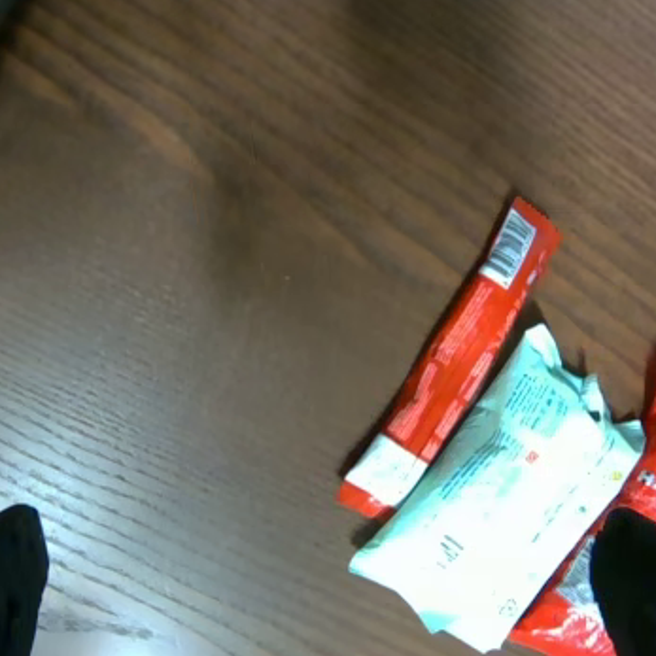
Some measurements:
The fingertips would come level with the red snack pouch at column 437, row 392 after a forward move of 15.7 cm.
To grasp the red snack pouch at column 437, row 392, the jaws have to slide right.
